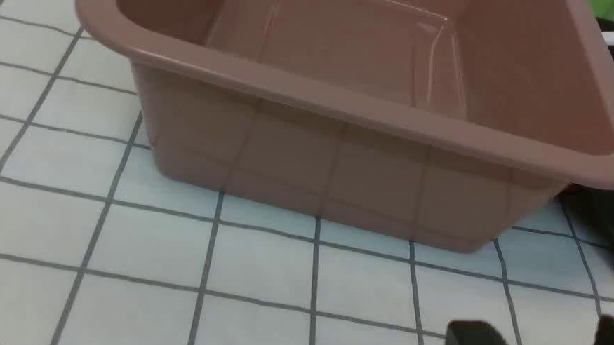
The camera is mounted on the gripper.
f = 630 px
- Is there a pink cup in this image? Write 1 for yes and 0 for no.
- 0
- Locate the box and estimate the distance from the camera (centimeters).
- (365, 111), 22 cm
